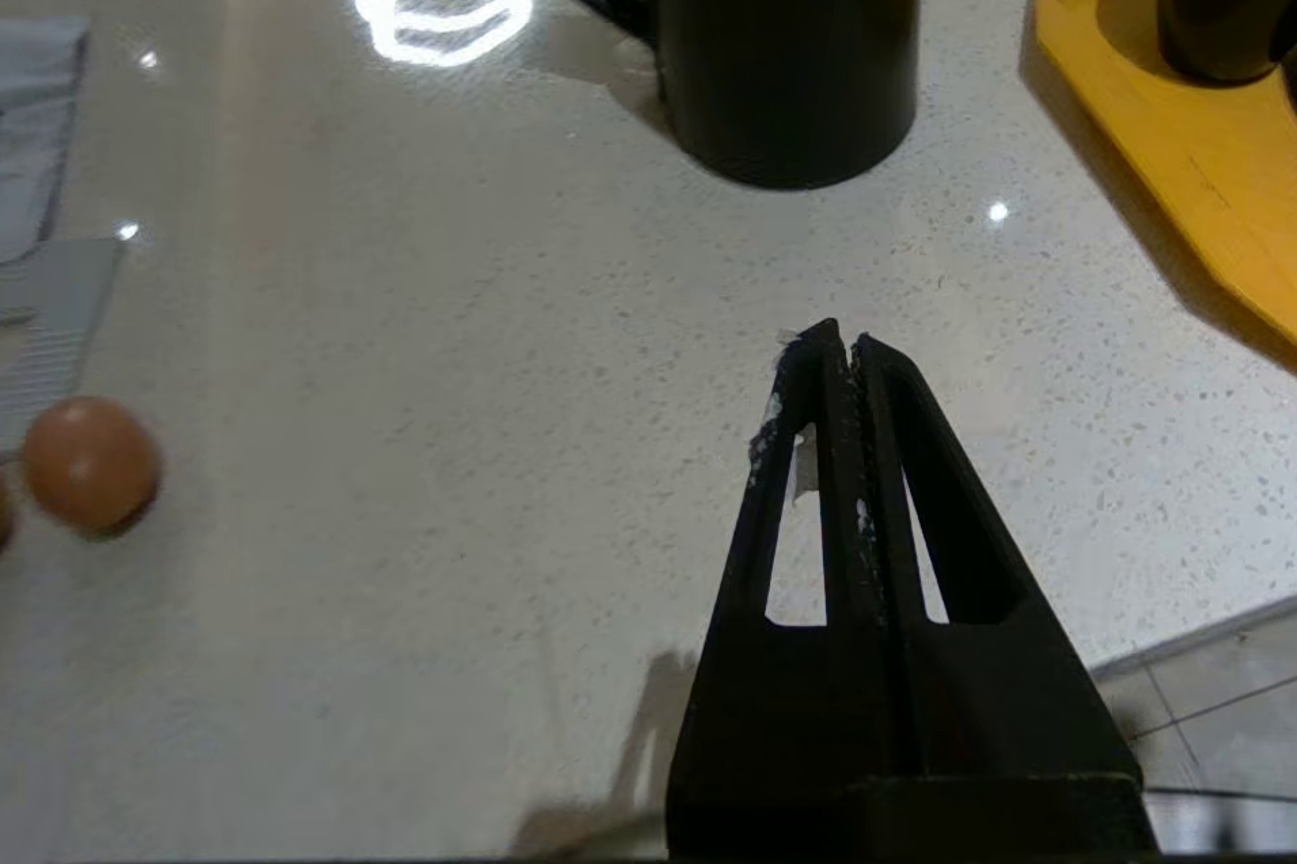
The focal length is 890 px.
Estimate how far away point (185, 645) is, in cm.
33.9
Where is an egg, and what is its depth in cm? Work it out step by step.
Pixel: (91, 458)
Edge pixels: (40, 414), (138, 512)
Apparent span = sqrt((138 - 40)^2 + (512 - 414)^2) = 139 px
Actual span ≈ 5.2 cm
Distance = focal length * actual span / apparent span = 890 * 5.2 / 139 = 33.3 cm
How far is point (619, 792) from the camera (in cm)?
30.6
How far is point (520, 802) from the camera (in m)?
0.305
